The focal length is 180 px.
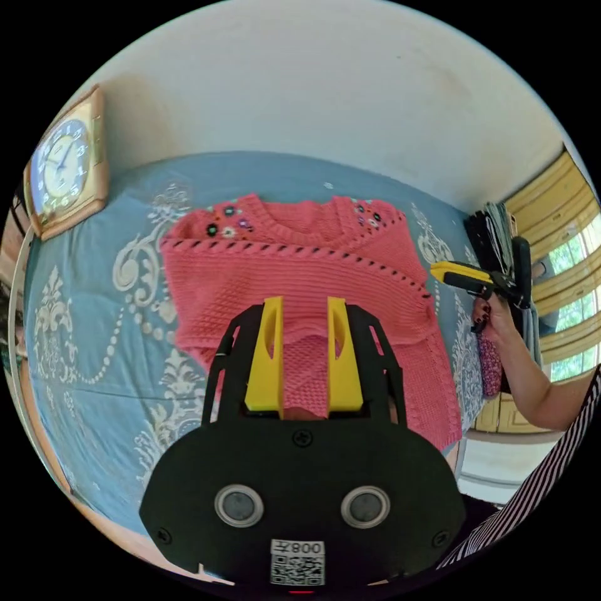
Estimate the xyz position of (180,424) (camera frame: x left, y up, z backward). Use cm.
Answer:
(19.3, -18.6, -19.3)

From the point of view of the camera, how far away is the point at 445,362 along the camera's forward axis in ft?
1.183

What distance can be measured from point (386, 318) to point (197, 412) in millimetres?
357

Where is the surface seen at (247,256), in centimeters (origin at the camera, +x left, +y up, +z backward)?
(8.5, 7.5, -25.3)

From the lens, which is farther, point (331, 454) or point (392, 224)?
point (392, 224)

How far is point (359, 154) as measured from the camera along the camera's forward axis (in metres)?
0.439

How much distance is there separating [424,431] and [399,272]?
386mm

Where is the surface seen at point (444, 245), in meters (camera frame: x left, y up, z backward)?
(-0.555, 0.240, -0.533)

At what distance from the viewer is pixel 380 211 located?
15.41 inches

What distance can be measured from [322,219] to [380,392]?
1.188 ft

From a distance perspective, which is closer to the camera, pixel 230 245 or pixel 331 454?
pixel 331 454

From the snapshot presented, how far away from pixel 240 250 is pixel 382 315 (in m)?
0.265

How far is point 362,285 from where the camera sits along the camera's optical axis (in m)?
0.296

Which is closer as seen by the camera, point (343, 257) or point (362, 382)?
point (362, 382)

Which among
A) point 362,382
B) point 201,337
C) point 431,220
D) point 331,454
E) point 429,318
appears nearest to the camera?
point 331,454

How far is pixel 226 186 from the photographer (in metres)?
0.310

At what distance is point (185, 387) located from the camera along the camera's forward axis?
21.3cm

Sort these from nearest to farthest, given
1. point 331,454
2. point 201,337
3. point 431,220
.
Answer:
point 331,454, point 201,337, point 431,220

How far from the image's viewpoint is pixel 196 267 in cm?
22.7

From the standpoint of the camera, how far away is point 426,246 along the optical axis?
47.9cm

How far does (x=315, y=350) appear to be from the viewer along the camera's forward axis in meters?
0.259

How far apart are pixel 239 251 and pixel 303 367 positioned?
0.200 metres

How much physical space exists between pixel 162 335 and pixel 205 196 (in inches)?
11.26
